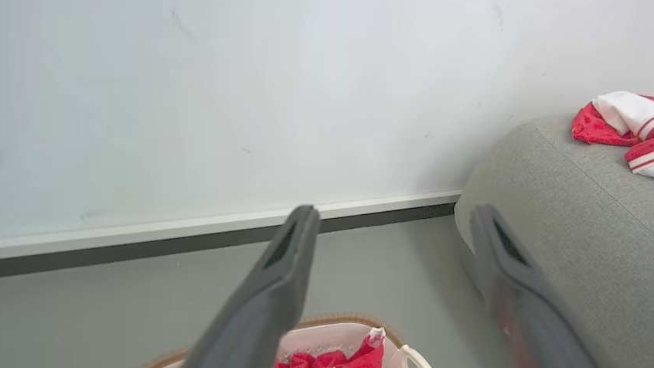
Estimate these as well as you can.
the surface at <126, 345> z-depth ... 53.0 centimetres.
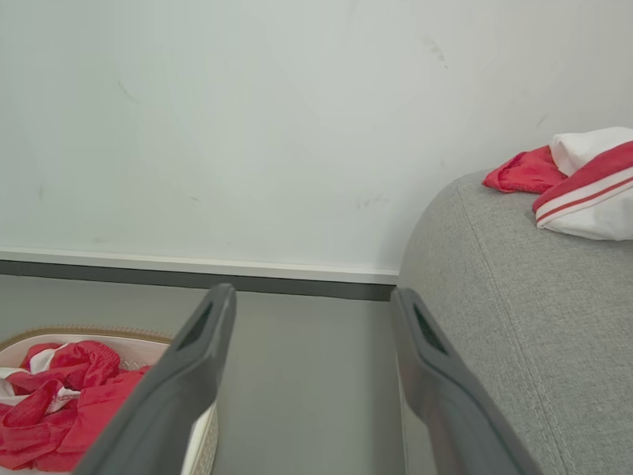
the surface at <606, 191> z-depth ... 28.3 centimetres.
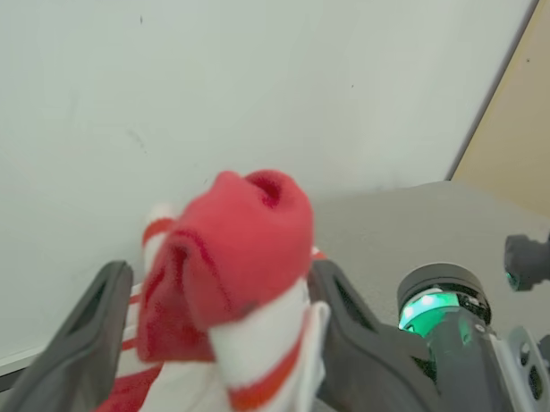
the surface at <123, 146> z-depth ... 62.9 centimetres.
